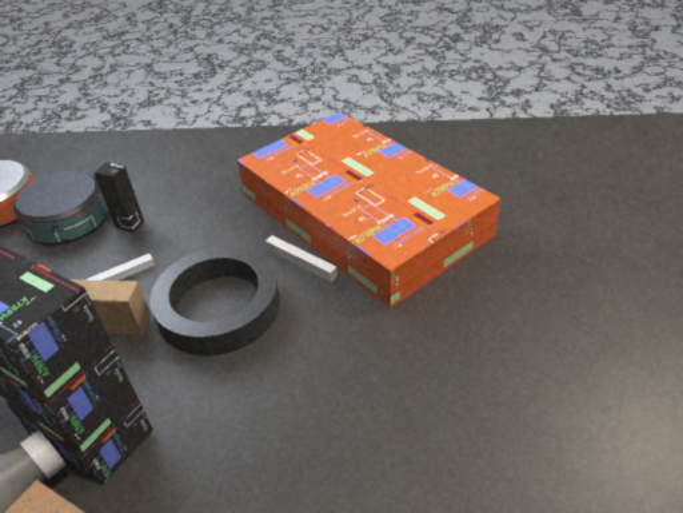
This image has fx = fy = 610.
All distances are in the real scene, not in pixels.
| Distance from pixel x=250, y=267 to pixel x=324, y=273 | 66 millimeters |
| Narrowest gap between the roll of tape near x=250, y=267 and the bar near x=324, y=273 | 26 millimeters |
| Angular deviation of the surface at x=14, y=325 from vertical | 90° |
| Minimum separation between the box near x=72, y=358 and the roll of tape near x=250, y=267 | 65 millimeters |
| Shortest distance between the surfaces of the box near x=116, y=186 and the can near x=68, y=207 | 17 millimeters |
